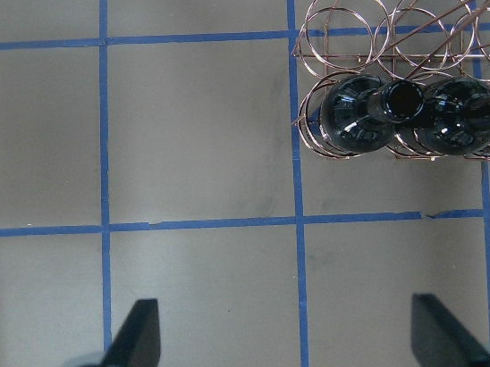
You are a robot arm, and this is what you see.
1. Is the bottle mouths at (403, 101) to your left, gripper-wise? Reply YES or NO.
NO.
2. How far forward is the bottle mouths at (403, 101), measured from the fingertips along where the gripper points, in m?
0.123
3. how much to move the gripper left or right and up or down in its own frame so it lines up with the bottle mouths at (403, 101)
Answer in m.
right: 0.089 / up: 0.082
